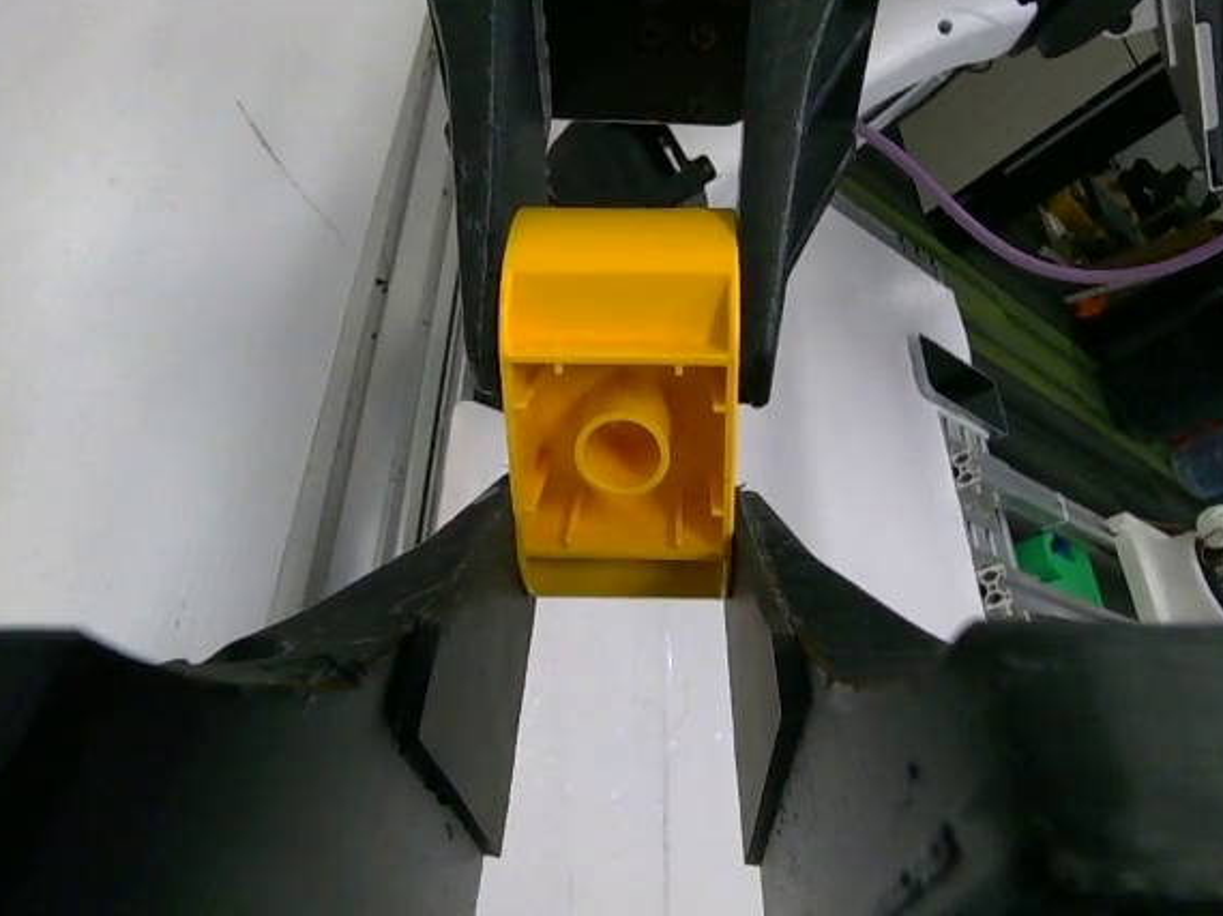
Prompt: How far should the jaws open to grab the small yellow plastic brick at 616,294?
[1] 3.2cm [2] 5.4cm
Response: [1] 3.2cm

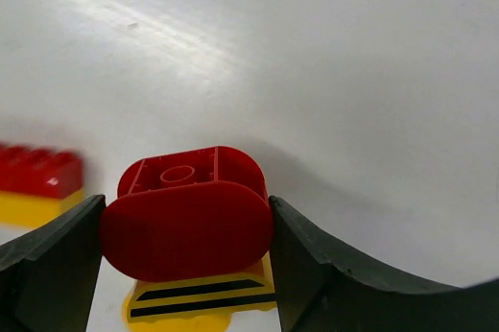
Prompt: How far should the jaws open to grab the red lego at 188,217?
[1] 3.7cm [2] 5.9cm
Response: [2] 5.9cm

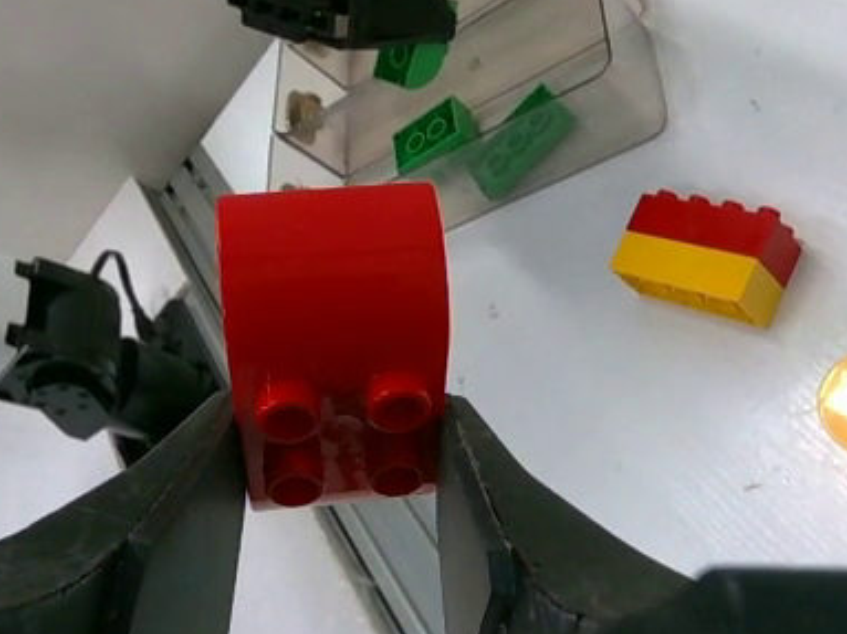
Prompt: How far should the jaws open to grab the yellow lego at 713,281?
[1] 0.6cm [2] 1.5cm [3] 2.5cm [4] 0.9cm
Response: [3] 2.5cm

